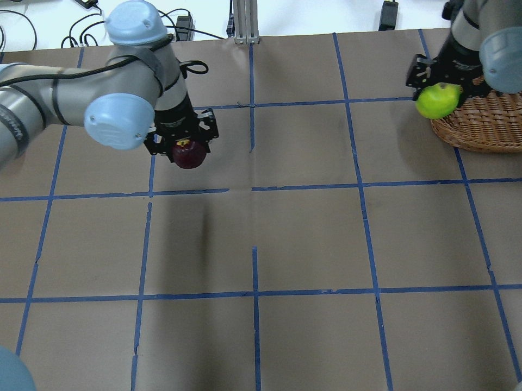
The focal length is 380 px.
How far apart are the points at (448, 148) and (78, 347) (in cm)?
92.6
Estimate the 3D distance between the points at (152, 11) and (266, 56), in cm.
59.7
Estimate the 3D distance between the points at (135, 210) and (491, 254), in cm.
77.9
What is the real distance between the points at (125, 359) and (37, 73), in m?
0.548
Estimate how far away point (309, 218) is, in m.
0.845
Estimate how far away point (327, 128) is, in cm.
94.3
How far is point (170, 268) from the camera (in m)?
0.819
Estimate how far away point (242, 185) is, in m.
0.890
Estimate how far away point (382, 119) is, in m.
0.944
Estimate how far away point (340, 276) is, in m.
0.795
